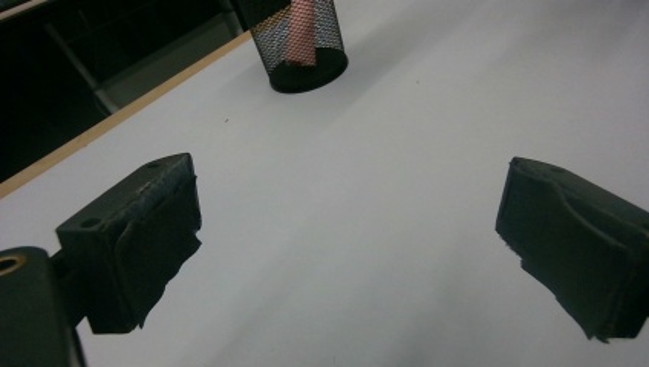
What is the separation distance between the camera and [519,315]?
0.14 meters

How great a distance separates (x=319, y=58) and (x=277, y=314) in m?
0.24

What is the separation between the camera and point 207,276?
0.632ft

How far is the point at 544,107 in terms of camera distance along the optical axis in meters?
0.22

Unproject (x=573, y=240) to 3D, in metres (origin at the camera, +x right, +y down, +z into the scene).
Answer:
(0.050, 0.012, 0.067)

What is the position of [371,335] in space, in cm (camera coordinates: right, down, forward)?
(2.1, 6.7, 14.6)

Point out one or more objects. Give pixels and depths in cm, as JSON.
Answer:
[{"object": "cup", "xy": [299, 42], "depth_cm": 29.3}]

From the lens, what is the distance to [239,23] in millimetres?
1761

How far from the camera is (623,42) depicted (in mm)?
249

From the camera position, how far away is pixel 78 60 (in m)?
1.33

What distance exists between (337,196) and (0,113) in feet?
5.36

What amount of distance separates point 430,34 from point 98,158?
0.36 metres

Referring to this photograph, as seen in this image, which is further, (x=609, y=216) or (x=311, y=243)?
(x=311, y=243)

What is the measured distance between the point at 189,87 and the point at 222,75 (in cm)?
4.3

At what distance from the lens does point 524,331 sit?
133mm

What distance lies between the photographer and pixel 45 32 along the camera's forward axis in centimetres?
123.4

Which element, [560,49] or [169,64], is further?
[169,64]

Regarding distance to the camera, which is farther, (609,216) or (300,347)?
(300,347)
